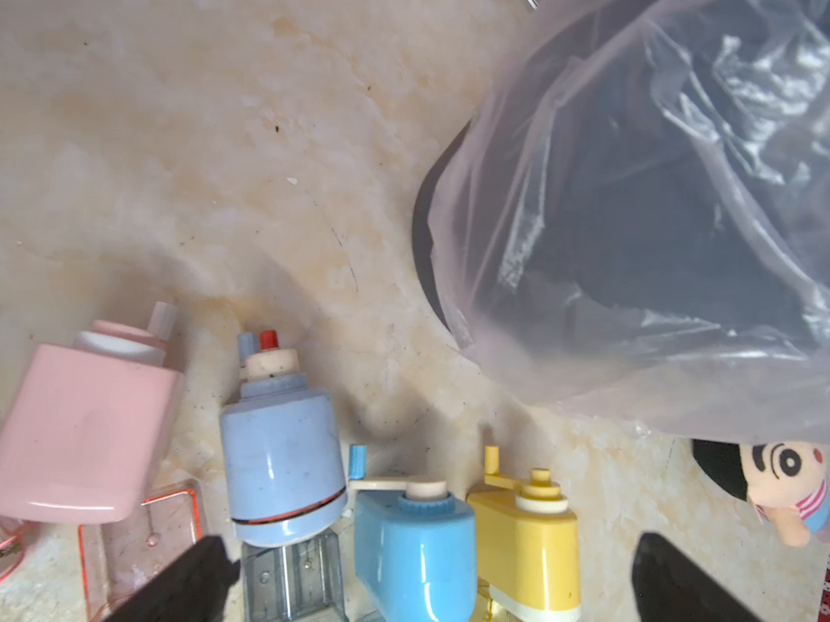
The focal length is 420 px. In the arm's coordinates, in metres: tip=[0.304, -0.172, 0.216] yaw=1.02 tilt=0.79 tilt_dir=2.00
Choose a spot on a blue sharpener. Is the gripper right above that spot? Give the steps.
Blue sharpener: pixel (416, 558)
Spot straight below the gripper: (307, 473)
Error right in the picture ≈ 0.063 m
Error up in the picture ≈ -0.048 m
Picture right, in the arm's axes = (cos(yaw), sin(yaw)) = (cos(1.02), sin(1.02)) = (0.523, 0.852)
Picture up, in the arm's axes = (-sin(yaw), cos(yaw)) = (-0.852, 0.523)
Move = error right * picture right + error up * picture up = 0.063 * (0.523, 0.852) + (-0.048) * (-0.852, 0.523) = (0.074, 0.029) m
Goal = tip + move = (0.304, -0.172) + (0.074, 0.029) = (0.378, -0.143) m
Distance to move = sqrt(0.074^2 + 0.029^2) = 0.079 m
Lined up (within 0.02 m)? 0.079 >= 0.02, so no
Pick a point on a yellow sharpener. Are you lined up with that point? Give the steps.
Yellow sharpener: pixel (528, 545)
Spot straight below the gripper: (307, 473)
Error right in the picture ≈ 0.145 m
Error up in the picture ≈ -0.056 m
Picture right, in the arm's axes = (cos(yaw), sin(yaw)) = (cos(1.02), sin(1.02)) = (0.523, 0.852)
Picture up, in the arm's axes = (-sin(yaw), cos(yaw)) = (-0.852, 0.523)
Move = error right * picture right + error up * picture up = 0.145 * (0.523, 0.852) + (-0.056) * (-0.852, 0.523) = (0.124, 0.094) m
Goal = tip + move = (0.304, -0.172) + (0.124, 0.094) = (0.428, -0.078) m
Distance to move = sqrt(0.124^2 + 0.094^2) = 0.156 m
Lined up (within 0.02 m)? 0.156 >= 0.02, so no
